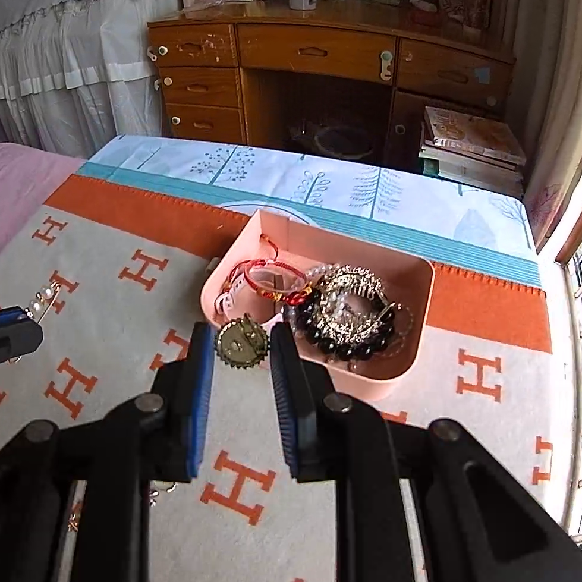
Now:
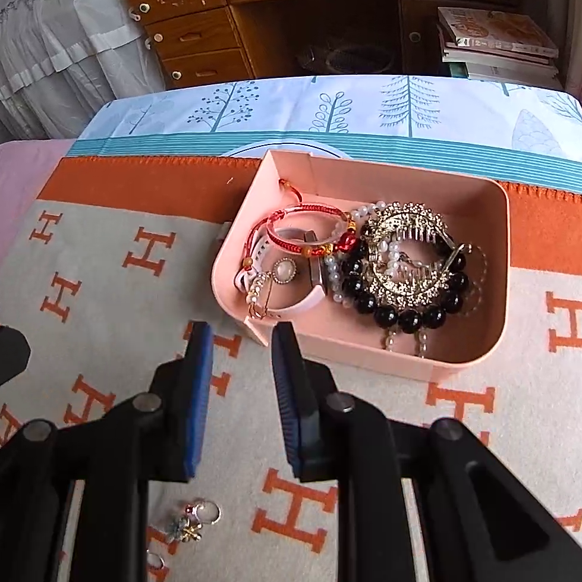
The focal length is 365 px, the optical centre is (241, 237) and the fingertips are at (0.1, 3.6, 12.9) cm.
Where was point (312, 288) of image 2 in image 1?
[274, 317]
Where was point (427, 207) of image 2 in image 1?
[372, 272]
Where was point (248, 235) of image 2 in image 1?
[230, 271]
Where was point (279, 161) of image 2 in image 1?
[264, 220]
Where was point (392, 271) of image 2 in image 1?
[336, 316]
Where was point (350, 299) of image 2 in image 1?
[302, 330]
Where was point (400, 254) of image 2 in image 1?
[344, 305]
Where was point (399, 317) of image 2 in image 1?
[337, 348]
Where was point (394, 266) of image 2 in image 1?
[339, 312]
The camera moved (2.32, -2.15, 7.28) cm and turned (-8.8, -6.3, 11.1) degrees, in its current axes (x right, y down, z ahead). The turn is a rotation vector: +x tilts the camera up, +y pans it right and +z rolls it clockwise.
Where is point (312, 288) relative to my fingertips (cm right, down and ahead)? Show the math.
In image 1: (274, 317)
Lens distortion: small
Corrected for the turn = (274, 317) rotated by (8.8, 6.3, -11.1) degrees = (323, 249)
Disparity in y = 249 - 288 = -39 px
Pixels from centre = 249 - 237 = 12 px
Depth = (focal length · move down - pixels from centre · move ahead) / disparity = (365 · (-2.15) - 12 · 7.28) / (-39) = (-784.75 - 87.36) / (-39) = -872.11 / (-39) = 22.4 cm
Right of the camera = (x - centre x) · depth / focal length = (312 - 241) · 22.4 / 365 = 4.4 cm
Down from the camera = (y - centre y) · depth / focal length = (288 - 237) · 22.4 / 365 = 3.1 cm
From the fingertips = (right, down, depth) - fingertips = (4.4, 3.1, 22.4) - (0.1, 3.6, 12.9) = (4.3, -0.5, 9.5) cm
Is that point where the fingertips would close? no
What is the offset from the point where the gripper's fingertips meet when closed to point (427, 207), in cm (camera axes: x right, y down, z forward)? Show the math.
In image 1: (372, 272)
Lens distortion: too large to triangulate
Depth by eye ≈ 24.7 cm
Right of the camera ≈ 14.0 cm
Down from the camera ≈ -2.3 cm
From the fingertips = (right, down, depth) - fingertips = (14.0, -2.3, 24.7) - (0.1, 3.6, 12.9) = (13.9, -5.9, 11.8) cm
Is that point where the fingertips would close? no
